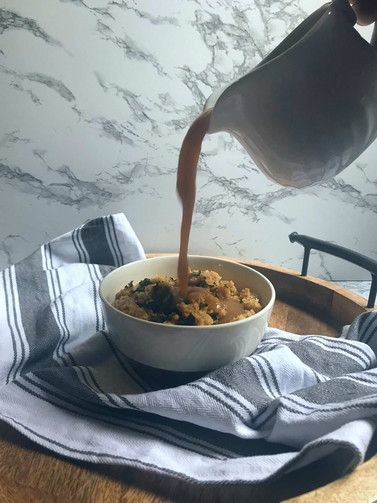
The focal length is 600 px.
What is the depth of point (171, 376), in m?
0.510
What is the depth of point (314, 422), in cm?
43.8
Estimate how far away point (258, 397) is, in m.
0.475
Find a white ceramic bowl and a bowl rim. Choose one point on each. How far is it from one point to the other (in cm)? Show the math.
White ceramic bowl: pixel (185, 338), depth ≈ 48.6 cm
Bowl rim: pixel (184, 326), depth ≈ 48.5 cm
Difference in the image plane ≈ 1.0 cm
Depth difference = 48.6 - 48.5 = 0.1 cm
Straight-line distance = sqrt(difference in the image plane^2 + depth difference^2) = sqrt(1.0^2 + 0.1^2) = 1.0 cm
